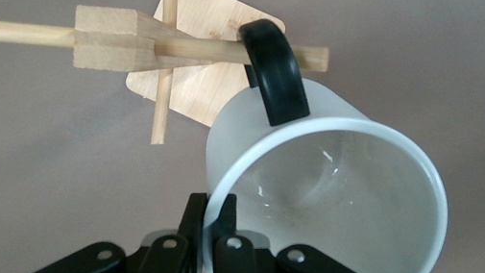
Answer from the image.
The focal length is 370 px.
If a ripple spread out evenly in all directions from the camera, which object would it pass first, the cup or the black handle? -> the black handle
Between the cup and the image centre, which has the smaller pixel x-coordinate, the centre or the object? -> the centre
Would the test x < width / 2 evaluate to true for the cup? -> no
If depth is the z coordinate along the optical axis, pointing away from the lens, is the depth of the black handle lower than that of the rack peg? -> yes
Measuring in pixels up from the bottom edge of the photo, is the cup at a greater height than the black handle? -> no
